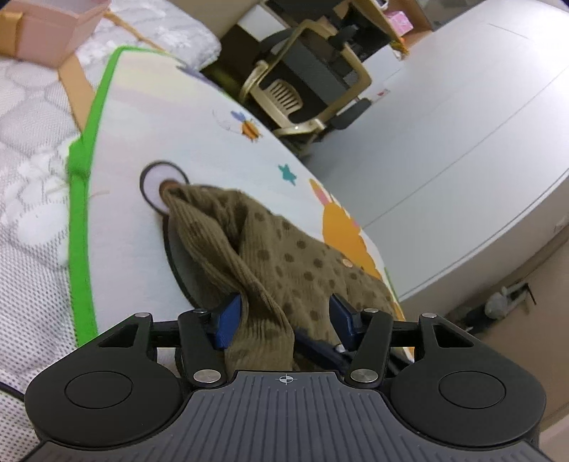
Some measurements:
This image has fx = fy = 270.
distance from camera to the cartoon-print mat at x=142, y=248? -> 168 millimeters.
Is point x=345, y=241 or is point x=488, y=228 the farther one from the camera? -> Point x=488, y=228.
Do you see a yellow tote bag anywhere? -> Nope.
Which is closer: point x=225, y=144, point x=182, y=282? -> Point x=182, y=282.
